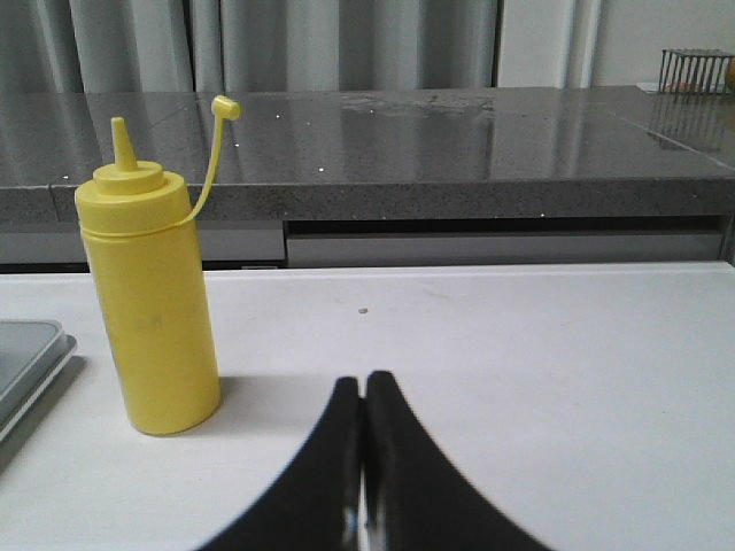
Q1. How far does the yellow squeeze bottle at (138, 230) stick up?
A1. 17.7 centimeters

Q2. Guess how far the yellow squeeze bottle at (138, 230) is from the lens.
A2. 31.6 centimeters

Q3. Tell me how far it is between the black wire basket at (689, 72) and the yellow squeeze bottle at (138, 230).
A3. 104.3 centimeters

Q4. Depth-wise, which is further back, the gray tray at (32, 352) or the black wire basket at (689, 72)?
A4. the black wire basket

